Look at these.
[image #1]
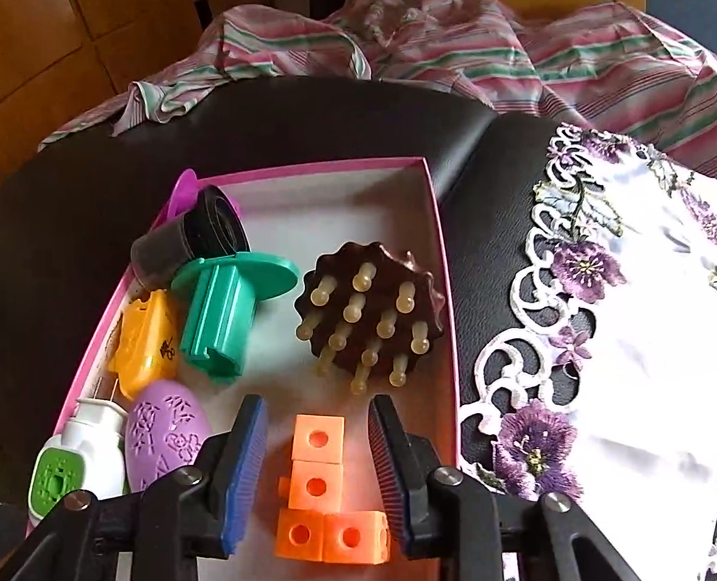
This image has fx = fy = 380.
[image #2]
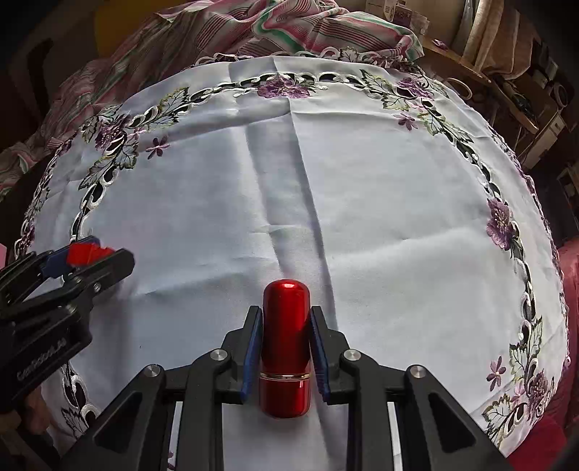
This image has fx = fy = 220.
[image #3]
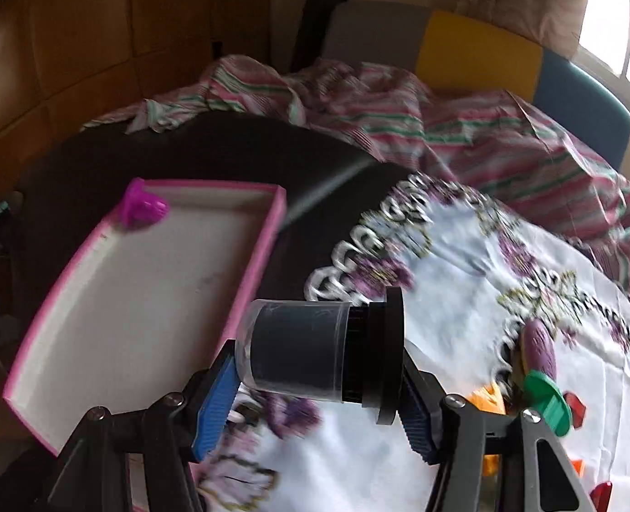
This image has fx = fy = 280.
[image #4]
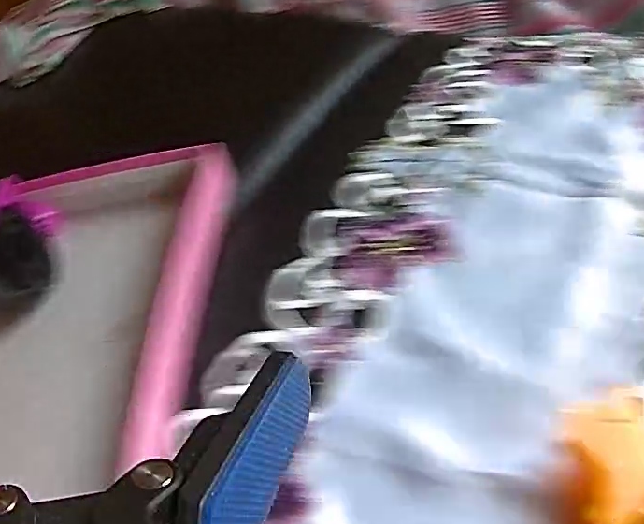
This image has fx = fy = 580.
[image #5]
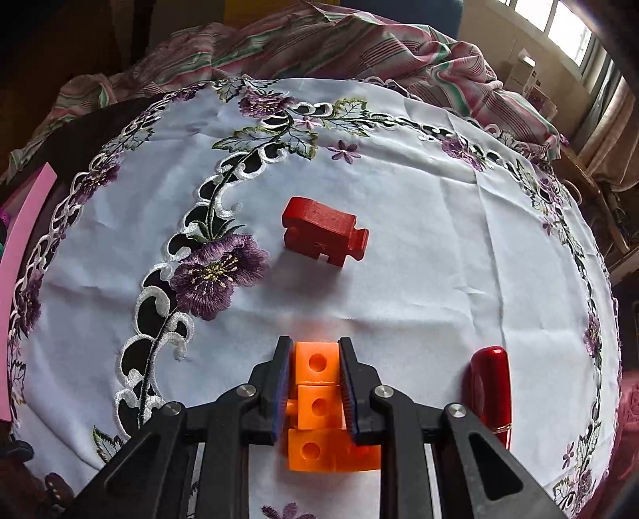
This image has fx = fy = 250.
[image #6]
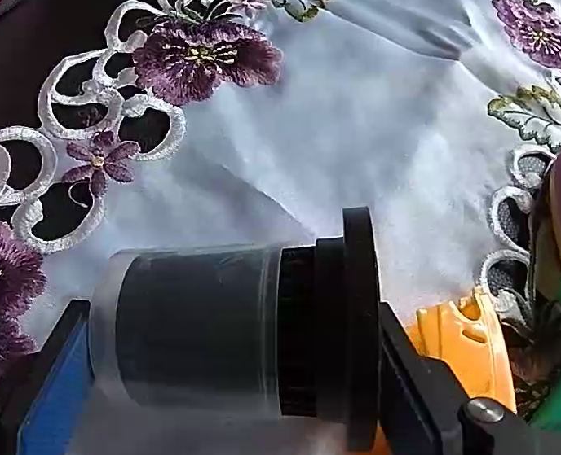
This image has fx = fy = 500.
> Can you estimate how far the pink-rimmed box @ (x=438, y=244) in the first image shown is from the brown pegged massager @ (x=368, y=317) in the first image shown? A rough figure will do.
Looks like 0.07 m.
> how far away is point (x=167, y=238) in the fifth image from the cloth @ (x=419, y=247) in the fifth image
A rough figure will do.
About 0.17 m, straight-line.
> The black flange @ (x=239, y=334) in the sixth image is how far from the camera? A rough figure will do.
Depth: 0.10 m.
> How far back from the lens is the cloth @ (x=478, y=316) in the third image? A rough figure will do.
Depth: 0.23 m.
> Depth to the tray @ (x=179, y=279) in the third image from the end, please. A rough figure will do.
I'd say 0.29 m.
